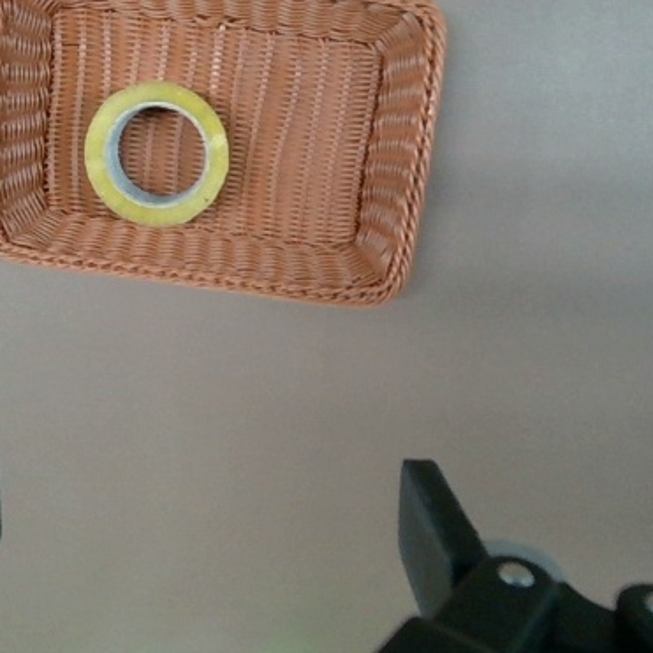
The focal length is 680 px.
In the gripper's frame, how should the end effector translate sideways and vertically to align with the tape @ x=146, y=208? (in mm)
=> Go 69 mm left and 52 mm up.
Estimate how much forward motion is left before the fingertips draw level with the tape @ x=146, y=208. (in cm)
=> Something like 38.7 cm.
